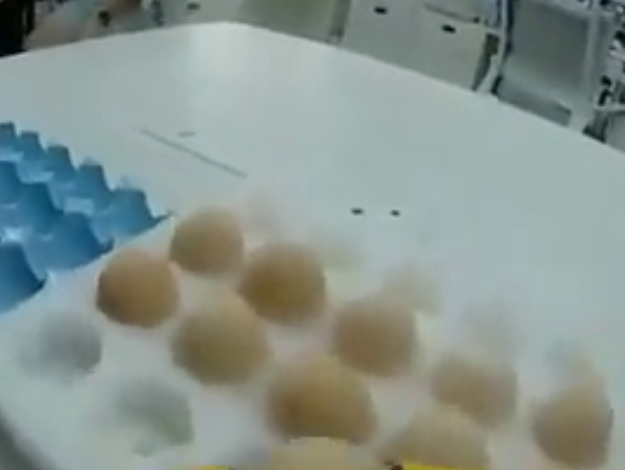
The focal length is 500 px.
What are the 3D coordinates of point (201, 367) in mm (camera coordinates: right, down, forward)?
(-48, 57, 205)

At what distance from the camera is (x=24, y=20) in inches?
75.14

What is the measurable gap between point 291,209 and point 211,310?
180mm

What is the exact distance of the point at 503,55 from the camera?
71.36 inches

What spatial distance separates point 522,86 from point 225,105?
1584 mm

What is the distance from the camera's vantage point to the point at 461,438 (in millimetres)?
181

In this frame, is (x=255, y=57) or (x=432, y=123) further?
(x=255, y=57)

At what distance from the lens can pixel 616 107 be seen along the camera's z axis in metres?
1.62

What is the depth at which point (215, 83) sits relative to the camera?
66.8 centimetres

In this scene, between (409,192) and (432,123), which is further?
(432,123)

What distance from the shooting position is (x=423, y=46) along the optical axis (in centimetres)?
246.5

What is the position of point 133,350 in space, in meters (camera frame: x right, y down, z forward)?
(-0.080, 0.052, 0.207)

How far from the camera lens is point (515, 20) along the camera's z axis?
167.5cm

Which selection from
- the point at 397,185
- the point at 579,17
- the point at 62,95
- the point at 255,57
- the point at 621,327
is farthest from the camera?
the point at 579,17

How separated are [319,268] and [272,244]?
2.9 centimetres

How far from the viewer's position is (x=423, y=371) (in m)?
0.22

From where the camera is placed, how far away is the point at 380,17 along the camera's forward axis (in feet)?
8.32

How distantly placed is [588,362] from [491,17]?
2.50m

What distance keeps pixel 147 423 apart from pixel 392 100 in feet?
2.12

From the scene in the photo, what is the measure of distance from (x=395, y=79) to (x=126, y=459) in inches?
32.03

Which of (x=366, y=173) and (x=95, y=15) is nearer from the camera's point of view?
(x=366, y=173)

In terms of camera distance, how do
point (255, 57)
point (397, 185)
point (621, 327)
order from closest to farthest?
point (621, 327), point (397, 185), point (255, 57)

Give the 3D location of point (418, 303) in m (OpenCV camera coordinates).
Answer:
(0.058, 0.038, 0.267)
